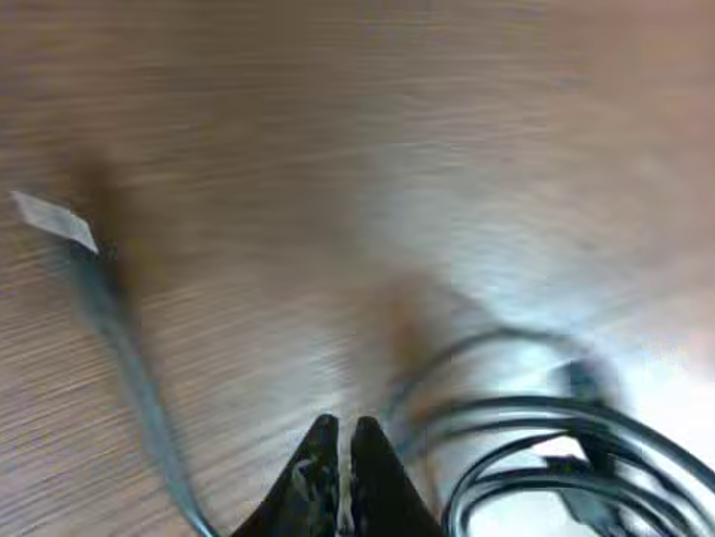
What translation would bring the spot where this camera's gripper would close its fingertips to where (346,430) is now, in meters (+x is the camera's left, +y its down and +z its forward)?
(0.002, 0.015, 0.051)

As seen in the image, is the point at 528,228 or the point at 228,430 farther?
the point at 528,228

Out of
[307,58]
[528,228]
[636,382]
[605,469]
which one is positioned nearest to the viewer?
[307,58]

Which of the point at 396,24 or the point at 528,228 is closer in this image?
the point at 396,24

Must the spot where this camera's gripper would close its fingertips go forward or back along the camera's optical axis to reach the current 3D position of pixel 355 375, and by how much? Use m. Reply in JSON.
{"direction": "forward", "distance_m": 0.046}

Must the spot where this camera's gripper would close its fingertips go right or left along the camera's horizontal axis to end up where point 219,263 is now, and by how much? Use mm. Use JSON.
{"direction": "left", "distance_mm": 31}

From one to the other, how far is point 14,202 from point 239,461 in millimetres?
82

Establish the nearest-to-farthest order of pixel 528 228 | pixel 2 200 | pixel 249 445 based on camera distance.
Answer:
pixel 2 200 → pixel 249 445 → pixel 528 228

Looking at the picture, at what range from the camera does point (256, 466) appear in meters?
0.133

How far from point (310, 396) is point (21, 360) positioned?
6.9 centimetres

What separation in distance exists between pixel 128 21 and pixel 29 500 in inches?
4.03

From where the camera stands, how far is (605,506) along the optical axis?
20.7cm

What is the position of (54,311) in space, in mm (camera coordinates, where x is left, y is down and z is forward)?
(62, 9, 97)

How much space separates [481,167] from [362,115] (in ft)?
0.145

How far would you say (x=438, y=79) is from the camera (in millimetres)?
129

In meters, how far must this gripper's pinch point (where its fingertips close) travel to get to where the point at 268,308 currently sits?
0.042

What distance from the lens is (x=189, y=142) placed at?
0.334ft

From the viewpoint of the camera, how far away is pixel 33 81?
0.086m

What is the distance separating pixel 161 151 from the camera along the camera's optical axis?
9.9 cm

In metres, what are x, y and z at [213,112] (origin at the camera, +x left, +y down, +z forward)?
(0.031, -0.033, 0.102)

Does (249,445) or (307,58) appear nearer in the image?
(307,58)

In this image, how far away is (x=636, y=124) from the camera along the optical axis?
0.581ft

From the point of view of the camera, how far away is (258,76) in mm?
105

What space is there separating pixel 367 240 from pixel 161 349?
5.8cm

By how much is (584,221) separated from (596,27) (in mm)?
65

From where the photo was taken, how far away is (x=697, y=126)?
198 mm

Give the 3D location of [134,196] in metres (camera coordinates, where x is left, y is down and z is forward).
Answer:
(0.046, -0.015, 0.099)
